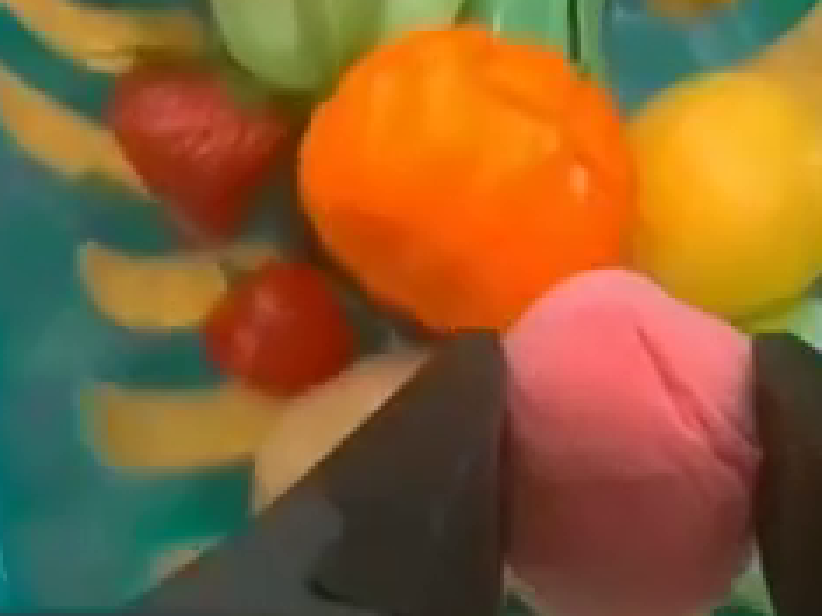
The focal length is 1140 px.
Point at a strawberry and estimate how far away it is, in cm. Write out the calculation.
Position in the image: (201, 127)
Opposite edges: (113, 97), (260, 185)
Size in the image = √((260 − 113)² + (185 − 97)²) = 171 px
True size ≈ 3.0 cm
Depth = focal length × true size ÷ size in the image = 1140 × 3.0 ÷ 171 = 20.0 cm
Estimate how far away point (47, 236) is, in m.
0.161
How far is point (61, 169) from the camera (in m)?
0.176
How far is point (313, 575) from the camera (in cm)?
6.3
